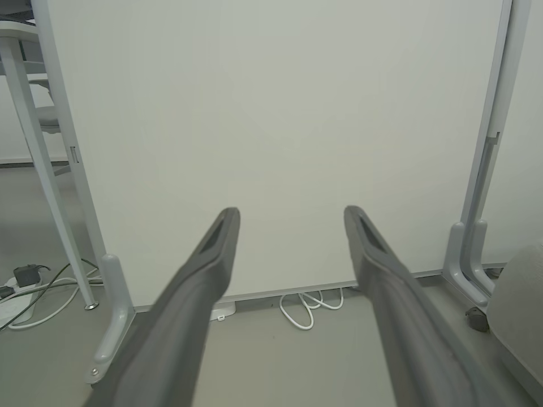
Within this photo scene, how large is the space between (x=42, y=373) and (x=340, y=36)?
41.85 inches

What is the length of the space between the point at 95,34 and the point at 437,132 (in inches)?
31.07

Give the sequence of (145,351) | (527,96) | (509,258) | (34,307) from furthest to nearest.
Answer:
(34,307) > (509,258) > (527,96) > (145,351)

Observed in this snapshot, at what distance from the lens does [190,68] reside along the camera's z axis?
0.582m

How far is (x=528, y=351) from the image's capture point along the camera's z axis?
0.465m

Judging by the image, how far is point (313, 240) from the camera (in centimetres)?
75.6

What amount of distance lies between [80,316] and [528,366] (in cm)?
114.6

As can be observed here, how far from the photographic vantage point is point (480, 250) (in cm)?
80.7

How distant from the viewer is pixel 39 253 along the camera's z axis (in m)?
1.294

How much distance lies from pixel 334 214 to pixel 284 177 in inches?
6.76

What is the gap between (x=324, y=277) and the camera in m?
0.805

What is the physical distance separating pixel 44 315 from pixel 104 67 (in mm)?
795

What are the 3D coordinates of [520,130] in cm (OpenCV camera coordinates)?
(67.7, -19.8, 66.9)

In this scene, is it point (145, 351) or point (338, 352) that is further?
point (338, 352)

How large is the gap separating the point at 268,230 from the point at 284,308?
0.911 feet

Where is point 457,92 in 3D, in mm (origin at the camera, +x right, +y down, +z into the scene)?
(457, -275, 625)

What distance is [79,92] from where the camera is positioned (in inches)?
23.23

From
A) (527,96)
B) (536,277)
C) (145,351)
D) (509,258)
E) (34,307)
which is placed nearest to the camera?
(145,351)

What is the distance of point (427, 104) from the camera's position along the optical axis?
0.632 metres

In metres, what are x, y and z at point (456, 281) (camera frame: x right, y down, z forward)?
(0.564, 0.239, 0.792)

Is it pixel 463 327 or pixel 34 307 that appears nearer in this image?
pixel 463 327

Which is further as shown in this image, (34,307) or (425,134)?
(34,307)

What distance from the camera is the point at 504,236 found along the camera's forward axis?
80.4 cm
